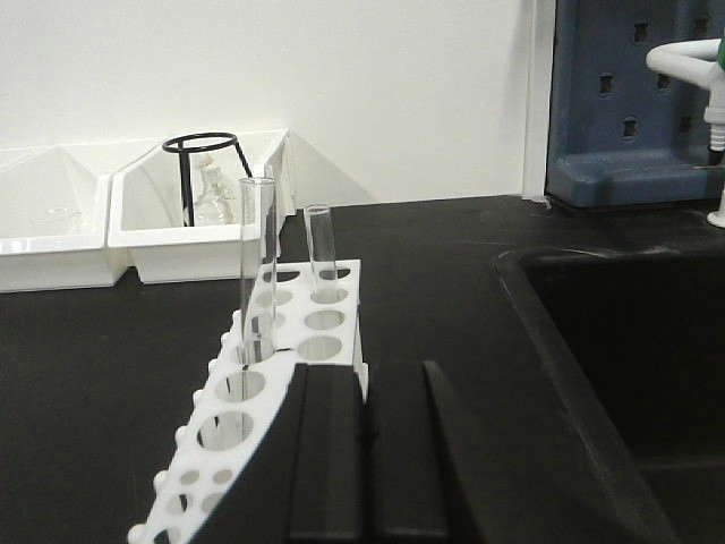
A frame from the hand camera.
[INFO] more distant of the blue pegboard located at (624, 91) / the rack located at (297, 338): blue pegboard
[INFO] estimated 3D distance, the blue pegboard located at (624, 91) to the spot at (145, 418) (cm): 63
[INFO] distance from the rack located at (297, 338) to the black sink located at (633, 341) (cm): 45
[INFO] camera-to-black sink located at (633, 341) distance (cm): 61
